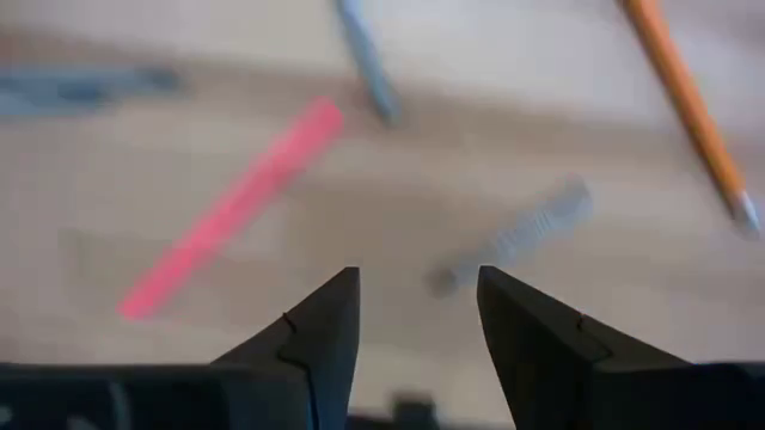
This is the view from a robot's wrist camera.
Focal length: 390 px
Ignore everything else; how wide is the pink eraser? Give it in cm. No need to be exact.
Looks like 2 centimetres.
